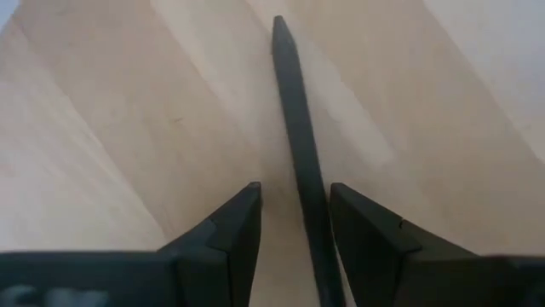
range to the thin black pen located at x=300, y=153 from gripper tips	1.8 cm
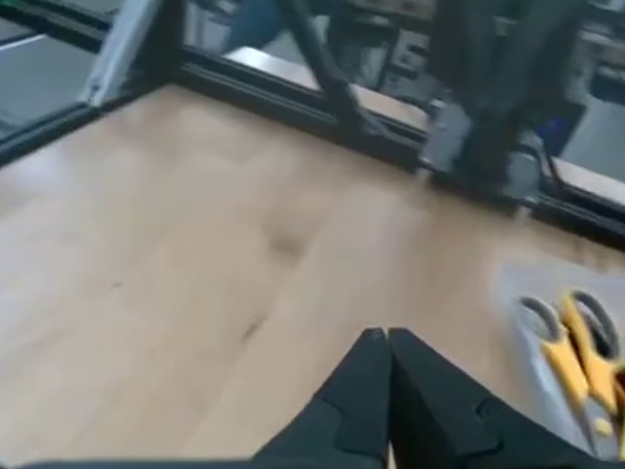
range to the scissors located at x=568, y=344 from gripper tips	28.2 cm
